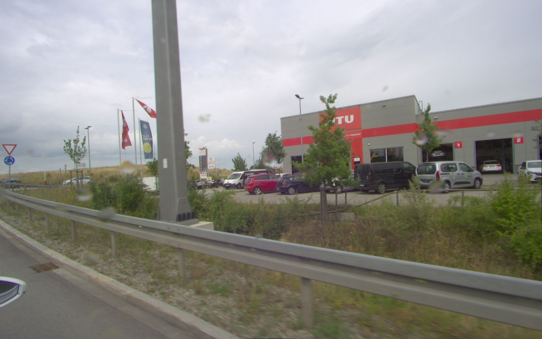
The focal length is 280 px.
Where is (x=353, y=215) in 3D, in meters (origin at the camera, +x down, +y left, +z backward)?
(1.78, -3.74, -12.61)

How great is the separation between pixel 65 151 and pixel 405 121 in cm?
3326

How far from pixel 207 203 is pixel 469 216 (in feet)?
42.5

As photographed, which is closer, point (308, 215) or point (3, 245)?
point (3, 245)

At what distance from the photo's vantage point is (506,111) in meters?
28.0

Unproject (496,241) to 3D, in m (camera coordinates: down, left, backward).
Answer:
(2.14, -7.52, -9.25)

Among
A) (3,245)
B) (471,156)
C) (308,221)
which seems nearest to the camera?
(3,245)

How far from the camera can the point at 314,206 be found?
14.1 m

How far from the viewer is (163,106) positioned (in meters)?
6.36

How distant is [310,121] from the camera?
38221 millimetres

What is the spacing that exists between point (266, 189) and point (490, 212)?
15.9 m

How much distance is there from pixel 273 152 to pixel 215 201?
423 inches

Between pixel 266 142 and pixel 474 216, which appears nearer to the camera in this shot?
pixel 474 216

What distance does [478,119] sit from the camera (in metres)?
29.2

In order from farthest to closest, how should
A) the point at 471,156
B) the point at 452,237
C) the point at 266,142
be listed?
the point at 471,156
the point at 266,142
the point at 452,237

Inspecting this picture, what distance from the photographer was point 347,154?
901 inches

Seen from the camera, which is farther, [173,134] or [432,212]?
[432,212]

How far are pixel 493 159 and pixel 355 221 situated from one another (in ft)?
115

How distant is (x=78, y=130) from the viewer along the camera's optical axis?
2132 cm

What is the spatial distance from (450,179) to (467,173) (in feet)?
5.61

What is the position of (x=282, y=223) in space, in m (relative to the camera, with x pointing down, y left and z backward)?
(2.18, -0.53, -12.84)

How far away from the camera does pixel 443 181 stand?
1590 centimetres

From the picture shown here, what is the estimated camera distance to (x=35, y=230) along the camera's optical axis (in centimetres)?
729
